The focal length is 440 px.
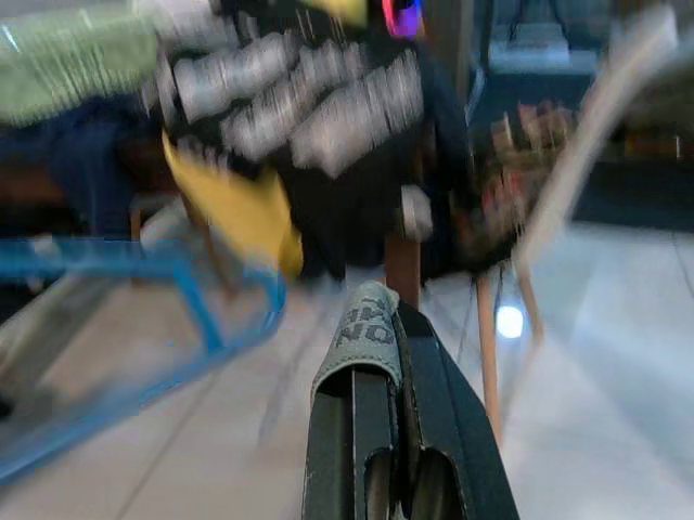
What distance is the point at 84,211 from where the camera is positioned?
0.531m

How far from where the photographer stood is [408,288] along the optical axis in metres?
0.626

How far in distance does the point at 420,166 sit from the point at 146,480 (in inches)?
35.82

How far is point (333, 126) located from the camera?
44.5cm

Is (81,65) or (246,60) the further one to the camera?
(81,65)

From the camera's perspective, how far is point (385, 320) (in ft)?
0.294

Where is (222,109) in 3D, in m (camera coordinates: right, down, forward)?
(-0.126, -0.147, 0.452)

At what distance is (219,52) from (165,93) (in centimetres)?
7.4

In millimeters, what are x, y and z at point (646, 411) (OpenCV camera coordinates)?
(629, 331, 913)

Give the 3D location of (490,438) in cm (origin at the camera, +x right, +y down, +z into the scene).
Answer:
(2.3, 2.9, 6.8)

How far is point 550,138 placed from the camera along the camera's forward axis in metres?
0.682

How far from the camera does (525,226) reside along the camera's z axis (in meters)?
0.691

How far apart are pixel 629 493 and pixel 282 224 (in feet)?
2.707

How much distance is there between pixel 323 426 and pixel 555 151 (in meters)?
0.717

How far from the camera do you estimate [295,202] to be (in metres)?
0.479

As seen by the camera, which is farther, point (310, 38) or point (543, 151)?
point (543, 151)

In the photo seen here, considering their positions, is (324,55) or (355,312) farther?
(324,55)

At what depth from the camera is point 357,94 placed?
1.494ft

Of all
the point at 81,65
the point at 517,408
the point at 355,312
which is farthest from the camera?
the point at 517,408

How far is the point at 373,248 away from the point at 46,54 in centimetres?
54.0

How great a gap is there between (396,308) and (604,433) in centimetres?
101.3

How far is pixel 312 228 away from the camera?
0.494 metres

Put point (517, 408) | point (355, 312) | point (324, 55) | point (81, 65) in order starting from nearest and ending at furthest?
point (355, 312) → point (324, 55) → point (81, 65) → point (517, 408)
